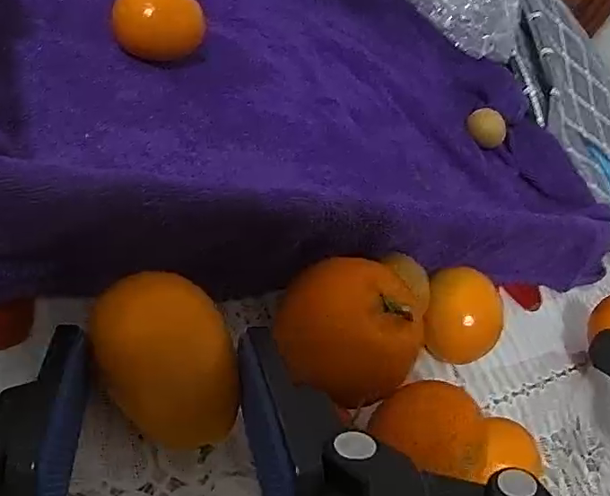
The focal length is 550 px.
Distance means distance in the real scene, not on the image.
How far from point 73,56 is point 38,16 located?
0.027m

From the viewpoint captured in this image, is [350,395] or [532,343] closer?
[350,395]

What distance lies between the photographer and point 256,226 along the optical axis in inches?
5.55

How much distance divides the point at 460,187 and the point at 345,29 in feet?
0.414

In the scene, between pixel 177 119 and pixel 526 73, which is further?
pixel 526 73

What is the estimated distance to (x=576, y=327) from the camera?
27.9 cm

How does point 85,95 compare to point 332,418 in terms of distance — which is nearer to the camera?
point 332,418

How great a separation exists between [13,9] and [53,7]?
0.063 ft

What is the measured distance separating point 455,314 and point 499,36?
255 millimetres

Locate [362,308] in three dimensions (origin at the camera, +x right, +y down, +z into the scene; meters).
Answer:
(0.015, 0.015, 0.140)

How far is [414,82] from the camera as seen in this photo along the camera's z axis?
0.331 m

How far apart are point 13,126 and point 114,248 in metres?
0.059

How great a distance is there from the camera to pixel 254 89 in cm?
22.6

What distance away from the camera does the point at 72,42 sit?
18.4 centimetres

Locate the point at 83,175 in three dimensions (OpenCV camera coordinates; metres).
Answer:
(-0.046, -0.015, 0.109)

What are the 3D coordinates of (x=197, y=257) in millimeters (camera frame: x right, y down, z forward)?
(-27, 3, 140)

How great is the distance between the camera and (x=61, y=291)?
5.02 inches

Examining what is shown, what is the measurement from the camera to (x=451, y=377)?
19.9cm

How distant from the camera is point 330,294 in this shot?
0.142 meters

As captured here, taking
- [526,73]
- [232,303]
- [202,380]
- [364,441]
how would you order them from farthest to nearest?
[526,73]
[232,303]
[202,380]
[364,441]

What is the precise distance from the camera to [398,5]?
13.71 inches

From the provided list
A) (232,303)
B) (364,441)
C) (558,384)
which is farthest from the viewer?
(558,384)

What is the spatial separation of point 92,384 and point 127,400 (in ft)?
0.061
